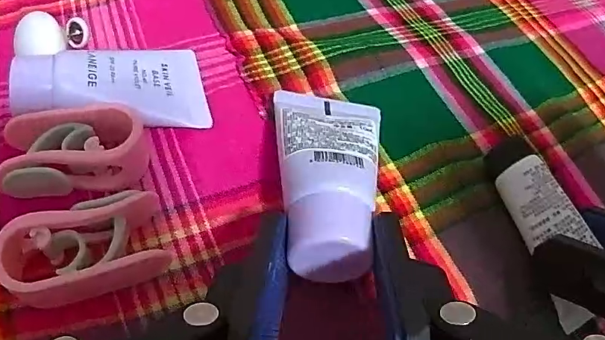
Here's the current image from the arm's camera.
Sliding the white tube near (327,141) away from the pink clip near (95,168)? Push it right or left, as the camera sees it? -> Right.
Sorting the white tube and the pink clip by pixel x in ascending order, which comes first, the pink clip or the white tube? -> The pink clip.
